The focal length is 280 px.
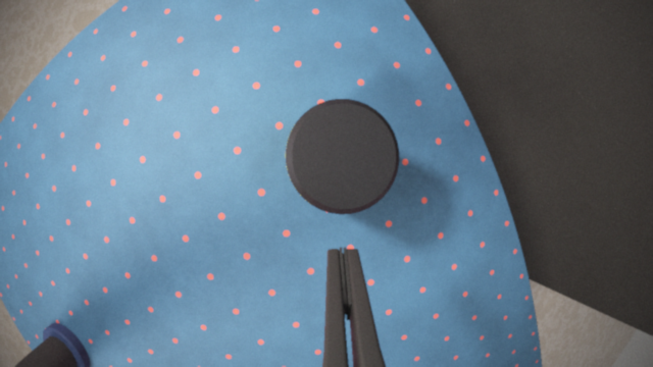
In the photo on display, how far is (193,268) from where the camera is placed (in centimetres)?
26.8

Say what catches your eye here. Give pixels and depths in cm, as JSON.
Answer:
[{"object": "can", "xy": [342, 156], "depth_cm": 17.1}]

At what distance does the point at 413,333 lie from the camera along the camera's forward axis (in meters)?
0.307

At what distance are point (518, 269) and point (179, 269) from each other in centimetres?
44.3

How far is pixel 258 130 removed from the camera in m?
0.270

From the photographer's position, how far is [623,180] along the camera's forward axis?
1.096 ft

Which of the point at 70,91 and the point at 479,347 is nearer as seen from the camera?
the point at 70,91

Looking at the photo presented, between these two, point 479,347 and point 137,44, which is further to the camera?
point 479,347

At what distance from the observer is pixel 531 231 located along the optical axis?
720 millimetres

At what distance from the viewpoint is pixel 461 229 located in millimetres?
307

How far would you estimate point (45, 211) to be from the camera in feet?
0.768

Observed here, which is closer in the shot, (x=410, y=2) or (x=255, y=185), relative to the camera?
(x=255, y=185)

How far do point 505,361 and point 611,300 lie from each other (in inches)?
19.02

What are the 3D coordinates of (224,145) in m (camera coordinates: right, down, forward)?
(-0.101, -0.038, 0.266)

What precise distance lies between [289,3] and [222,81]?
11.5cm

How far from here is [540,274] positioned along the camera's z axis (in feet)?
2.441

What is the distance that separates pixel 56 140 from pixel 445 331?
1.847ft

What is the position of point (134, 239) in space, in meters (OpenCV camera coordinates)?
(-0.213, 0.062, 0.256)
